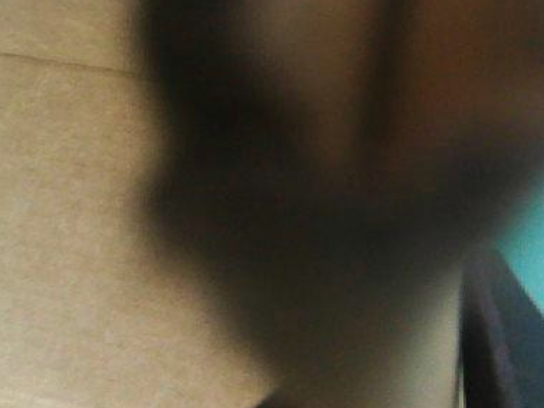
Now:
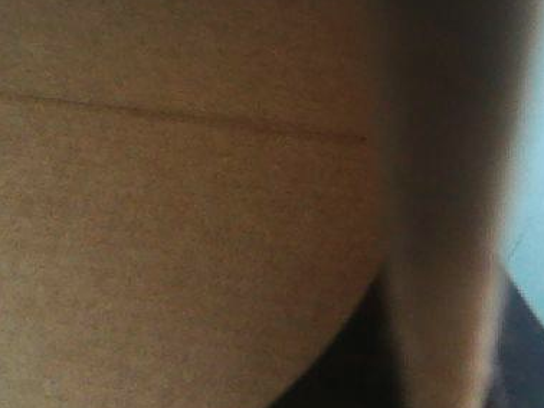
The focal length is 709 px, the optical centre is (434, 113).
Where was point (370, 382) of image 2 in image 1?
on the gripper
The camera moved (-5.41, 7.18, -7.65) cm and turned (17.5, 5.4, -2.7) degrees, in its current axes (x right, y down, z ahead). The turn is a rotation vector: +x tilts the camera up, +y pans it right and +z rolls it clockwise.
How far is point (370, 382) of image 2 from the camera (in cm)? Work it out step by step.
Same point in image 1: it moves with the camera, so can't triangulate
Estimated depth ~ 8.0 cm
